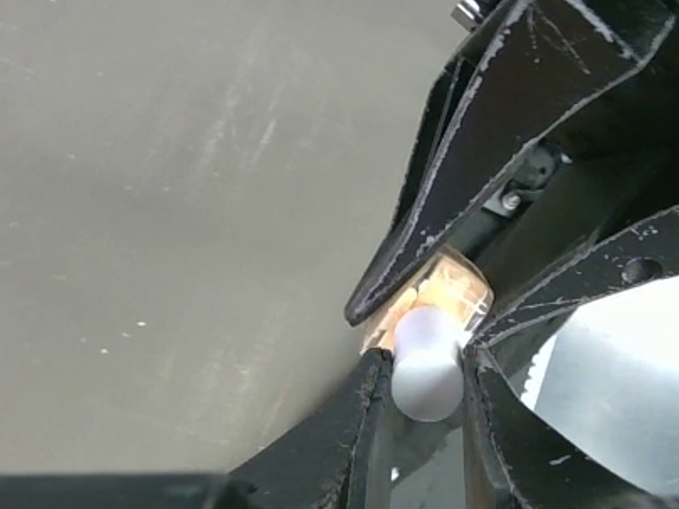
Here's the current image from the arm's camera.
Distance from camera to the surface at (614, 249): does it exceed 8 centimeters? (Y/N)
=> Y
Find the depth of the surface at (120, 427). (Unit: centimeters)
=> roughly 44.6 centimeters
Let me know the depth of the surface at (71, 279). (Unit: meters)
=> roughly 0.444 meters
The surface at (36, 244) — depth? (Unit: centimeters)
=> roughly 44.0 centimeters
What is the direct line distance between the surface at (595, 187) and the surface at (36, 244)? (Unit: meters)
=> roughly 0.378 meters
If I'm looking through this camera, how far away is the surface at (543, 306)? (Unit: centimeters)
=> roughly 15.8 centimeters
